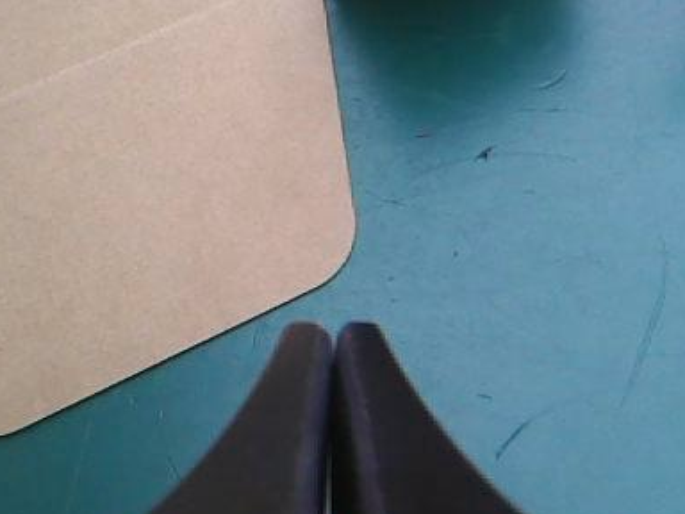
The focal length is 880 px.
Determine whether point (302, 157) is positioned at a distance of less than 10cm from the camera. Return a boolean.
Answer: false
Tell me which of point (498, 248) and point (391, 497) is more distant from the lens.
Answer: point (498, 248)
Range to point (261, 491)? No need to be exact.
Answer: ~8cm
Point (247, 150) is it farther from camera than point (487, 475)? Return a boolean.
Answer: true
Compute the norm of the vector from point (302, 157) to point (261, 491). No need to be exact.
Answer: ~18cm
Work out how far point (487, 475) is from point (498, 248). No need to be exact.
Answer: ~6cm
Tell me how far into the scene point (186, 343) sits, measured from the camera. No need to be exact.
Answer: ~24cm
